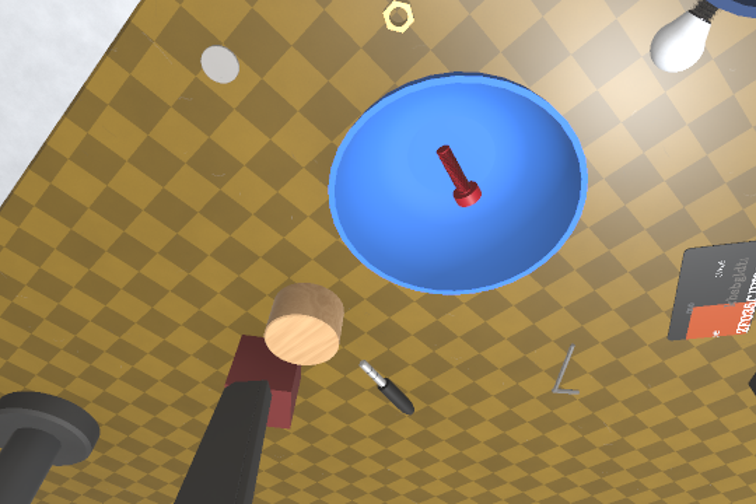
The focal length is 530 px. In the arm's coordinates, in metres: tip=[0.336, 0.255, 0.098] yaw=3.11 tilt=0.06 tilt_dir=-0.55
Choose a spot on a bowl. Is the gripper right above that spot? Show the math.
Bowl: pixel (415, 188)
Where the gripper would land: (460, 78)
Error right in the picture ≈ -0.020 m
Error up in the picture ≈ -0.076 m
Picture right, in the arm's axes = (cos(yaw), sin(yaw)) = (cos(3.11), sin(3.11)) = (-1.000, 0.032)
Picture up, in the arm's axes = (-sin(yaw), cos(yaw)) = (-0.032, -1.000)
Move = error right × picture right + error up × picture up = -0.020 × (-1.000, 0.032) + (-0.076) × (-0.032, -1.000) = (0.022, 0.075) m
New position = tip + move = (0.336, 0.255) + (0.022, 0.075) = (0.358, 0.330) m
Distance to move = √(0.022² + 0.075²) = 0.078 m
Lined up (within 0.02 m)? 0.078 ≥ 0.02, so no
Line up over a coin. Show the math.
Coin: pixel (220, 63)
Where the gripper would land: (460, 78)
Error right in the picture ≈ -0.119 m
Error up in the picture ≈ -0.004 m
Picture right, in the arm's axes = (cos(yaw), sin(yaw)) = (cos(3.11), sin(3.11)) = (-1.000, 0.032)
Picture up, in the arm's axes = (-sin(yaw), cos(yaw)) = (-0.032, -1.000)
Move = error right × picture right + error up × picture up = -0.119 × (-1.000, 0.032) + (-0.004) × (-0.032, -1.000) = (0.119, 0.000) m
New position = tip + move = (0.336, 0.255) + (0.119, 0.000) = (0.455, 0.255) m
Distance to move = √(0.119² + 0.000²) = 0.119 m
Lined up to begin with (within 0.02 m)? 0.119 ≥ 0.02, so no
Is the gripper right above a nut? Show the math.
Nut: pixel (392, 23)
Where the gripper would land: (460, 78)
Error right in the picture ≈ -0.031 m
Error up in the picture ≈ 0.016 m
Picture right, in the arm's axes = (cos(yaw), sin(yaw)) = (cos(3.11), sin(3.11)) = (-1.000, 0.032)
Picture up, in the arm's axes = (-sin(yaw), cos(yaw)) = (-0.032, -1.000)
Move = error right × picture right + error up × picture up = -0.031 × (-1.000, 0.032) + 0.016 × (-0.032, -1.000) = (0.030, -0.017) m
New position = tip + move = (0.336, 0.255) + (0.030, -0.017) = (0.366, 0.238) m
Distance to move = √(0.030² + (-0.017)²) = 0.034 m
Lined up (within 0.02 m)? 0.034 ≥ 0.02, so no
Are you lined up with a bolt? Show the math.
Bolt: pixel (458, 178)
Where the gripper would land: (460, 78)
Error right in the picture ≈ 0.004 m
Error up in the picture ≈ -0.063 m
Picture right, in the arm's axes = (cos(yaw), sin(yaw)) = (cos(3.11), sin(3.11)) = (-1.000, 0.032)
Picture up, in the arm's axes = (-sin(yaw), cos(yaw)) = (-0.032, -1.000)
Move = error right × picture right + error up × picture up = 0.004 × (-1.000, 0.032) + (-0.063) × (-0.032, -1.000) = (-0.002, 0.063) m
New position = tip + move = (0.336, 0.255) + (-0.002, 0.063) = (0.334, 0.318) m
Distance to move = √((-0.002)² + 0.063²) = 0.063 m
Lined up (within 0.02 m)? 0.063 ≥ 0.02, so no
